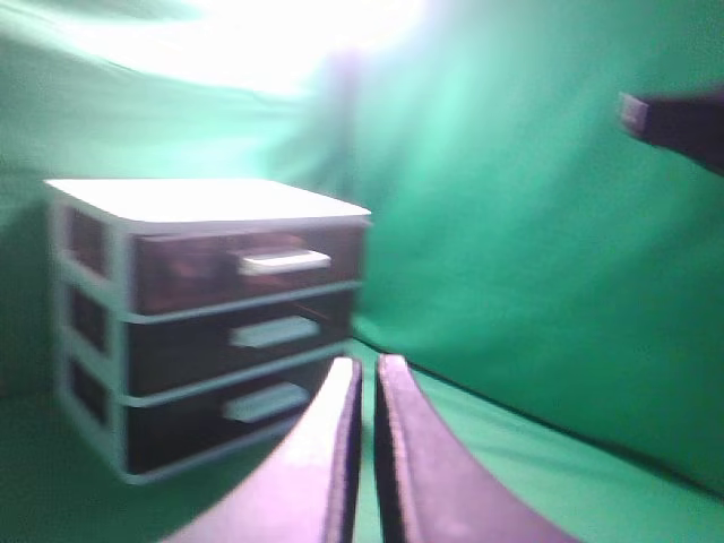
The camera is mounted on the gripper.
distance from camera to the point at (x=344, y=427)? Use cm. It's 8.7 cm away.
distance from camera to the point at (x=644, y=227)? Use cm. It's 70.0 cm away.
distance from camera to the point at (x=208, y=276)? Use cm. It's 61.5 cm away.
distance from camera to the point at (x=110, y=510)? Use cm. It's 57.5 cm away.
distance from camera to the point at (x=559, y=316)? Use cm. It's 80.8 cm away.
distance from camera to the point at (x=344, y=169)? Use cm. It's 105.3 cm away.
